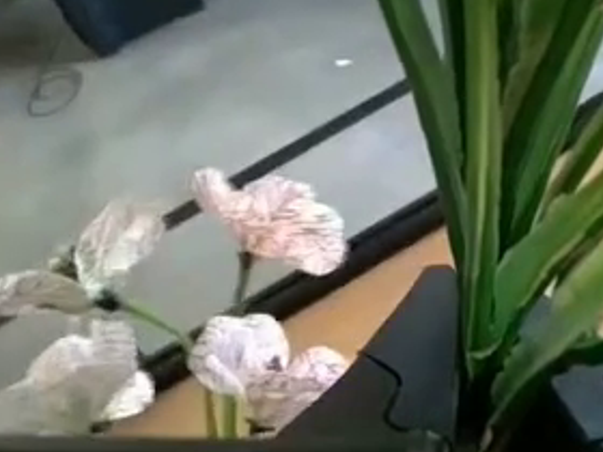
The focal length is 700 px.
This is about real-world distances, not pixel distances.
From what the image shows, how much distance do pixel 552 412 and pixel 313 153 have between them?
191.0cm

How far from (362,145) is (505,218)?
1.850 m

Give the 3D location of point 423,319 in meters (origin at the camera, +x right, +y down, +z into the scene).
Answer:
(0.015, 0.012, 0.086)

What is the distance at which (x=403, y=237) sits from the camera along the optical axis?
1.689 ft

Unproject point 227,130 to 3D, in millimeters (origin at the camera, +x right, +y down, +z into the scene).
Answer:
(-223, -298, 2180)

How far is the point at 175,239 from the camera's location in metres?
1.909

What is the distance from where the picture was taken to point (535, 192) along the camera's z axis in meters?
0.088

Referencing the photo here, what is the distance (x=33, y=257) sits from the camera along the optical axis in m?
2.067

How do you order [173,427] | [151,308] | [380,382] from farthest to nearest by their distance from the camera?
1. [151,308]
2. [173,427]
3. [380,382]

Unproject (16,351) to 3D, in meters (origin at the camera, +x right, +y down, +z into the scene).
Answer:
(-0.695, 0.307, 1.830)

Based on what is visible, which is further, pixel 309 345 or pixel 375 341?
pixel 309 345

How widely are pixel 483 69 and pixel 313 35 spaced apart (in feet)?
7.864

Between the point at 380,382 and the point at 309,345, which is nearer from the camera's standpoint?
the point at 380,382

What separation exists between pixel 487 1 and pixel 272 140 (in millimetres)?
1995

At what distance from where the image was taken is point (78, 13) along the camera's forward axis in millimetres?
2606

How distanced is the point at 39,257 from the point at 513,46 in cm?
211.1

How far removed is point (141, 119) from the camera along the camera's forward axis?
237.5 centimetres

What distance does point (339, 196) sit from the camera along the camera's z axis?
181.4cm

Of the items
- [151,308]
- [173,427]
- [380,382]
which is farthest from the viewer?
[151,308]

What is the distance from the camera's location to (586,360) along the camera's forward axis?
0.237 ft

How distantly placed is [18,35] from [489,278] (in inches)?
134.32

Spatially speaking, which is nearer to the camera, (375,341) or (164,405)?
(375,341)

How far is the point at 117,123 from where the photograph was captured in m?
2.403
